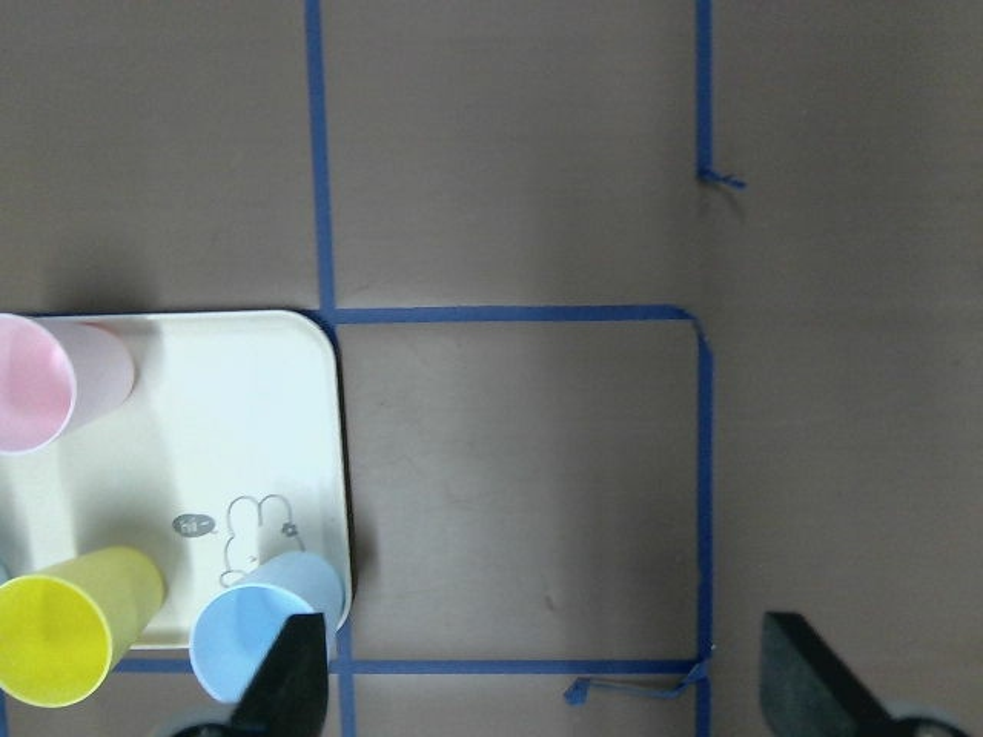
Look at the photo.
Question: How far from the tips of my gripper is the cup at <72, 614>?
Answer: 371 mm

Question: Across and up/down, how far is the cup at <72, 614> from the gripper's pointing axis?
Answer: 258 mm left / 110 mm down

